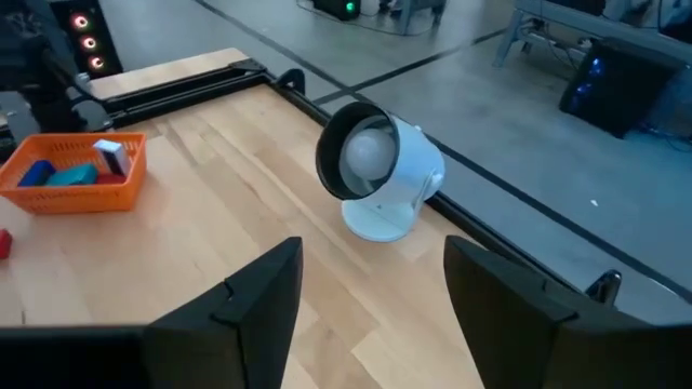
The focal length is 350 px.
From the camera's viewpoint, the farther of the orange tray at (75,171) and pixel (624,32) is pixel (624,32).
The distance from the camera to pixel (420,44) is 3.15 m.
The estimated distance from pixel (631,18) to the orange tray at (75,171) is 3.16 m.
